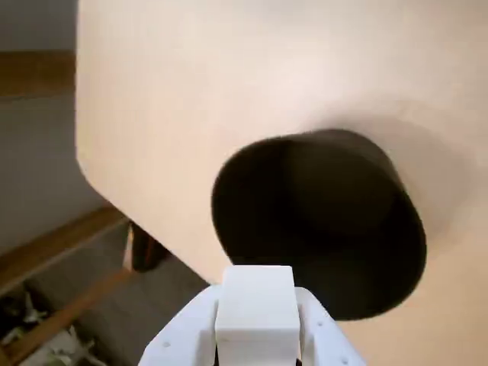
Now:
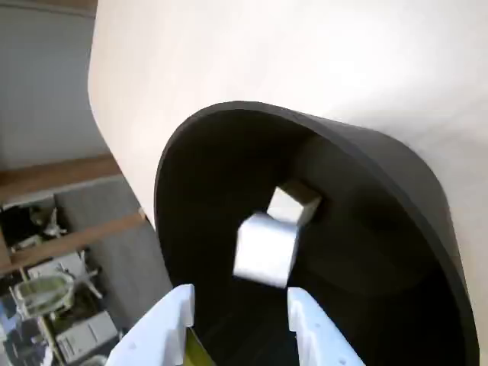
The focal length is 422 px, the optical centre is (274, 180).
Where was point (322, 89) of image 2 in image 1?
[309, 106]
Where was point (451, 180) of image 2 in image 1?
[421, 140]
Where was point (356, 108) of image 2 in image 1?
[338, 112]
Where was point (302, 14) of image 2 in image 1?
[277, 56]
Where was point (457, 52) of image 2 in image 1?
[398, 52]
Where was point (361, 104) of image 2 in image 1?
[341, 108]
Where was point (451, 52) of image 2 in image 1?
[394, 53]
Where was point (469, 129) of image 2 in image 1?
[422, 101]
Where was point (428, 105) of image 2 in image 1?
[388, 95]
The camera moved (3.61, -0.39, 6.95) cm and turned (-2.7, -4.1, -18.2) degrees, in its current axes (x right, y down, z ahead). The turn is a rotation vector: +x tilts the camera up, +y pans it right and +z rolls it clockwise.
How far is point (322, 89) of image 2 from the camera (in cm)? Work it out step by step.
In image 1: (309, 106)
Lens distortion: small
Corrected for the turn = (309, 106) rotated by (2.7, 4.1, 18.2) degrees = (365, 105)
Parallax in x = 365 - 322 = 43 px
Pixels from centre = 365 - 274 = 91 px
Depth = (focal length * move right - pixels from centre * move ahead) / parallax = (422 * 3.61 - 91 * 6.95) / 43 = (1523.42 - 632.45) / 43 = 890.97 / 43 = 20.7 cm
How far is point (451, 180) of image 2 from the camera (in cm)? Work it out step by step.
In image 1: (421, 140)
Lens distortion: too large to triangulate
Estimated depth ~ 17.5 cm
